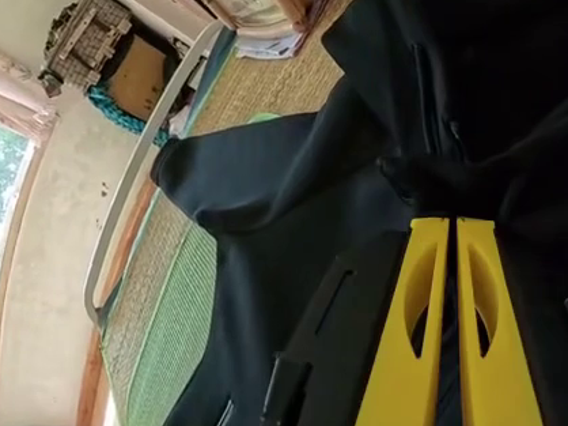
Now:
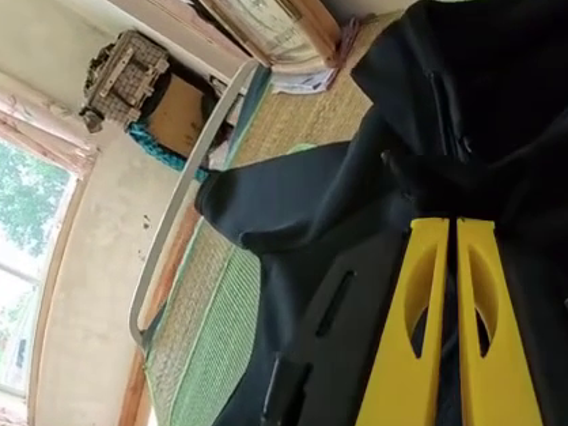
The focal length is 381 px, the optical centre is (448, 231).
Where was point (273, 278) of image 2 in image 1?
[231, 259]
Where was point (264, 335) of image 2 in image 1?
[221, 319]
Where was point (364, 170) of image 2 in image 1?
[331, 146]
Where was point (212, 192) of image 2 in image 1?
[170, 162]
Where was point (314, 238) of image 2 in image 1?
[275, 218]
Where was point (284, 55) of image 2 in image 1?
[250, 17]
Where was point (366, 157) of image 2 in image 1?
[334, 131]
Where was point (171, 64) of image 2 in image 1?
[134, 25]
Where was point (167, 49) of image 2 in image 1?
[130, 9]
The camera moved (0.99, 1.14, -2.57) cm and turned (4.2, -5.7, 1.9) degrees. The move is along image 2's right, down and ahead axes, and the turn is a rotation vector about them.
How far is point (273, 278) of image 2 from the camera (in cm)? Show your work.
Match in image 1: (231, 259)
Lens distortion: too large to triangulate
Depth by eye: about 39.5 cm
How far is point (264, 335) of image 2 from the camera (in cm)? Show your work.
Match in image 1: (221, 319)
Lens distortion: too large to triangulate
Depth by eye: about 39.9 cm
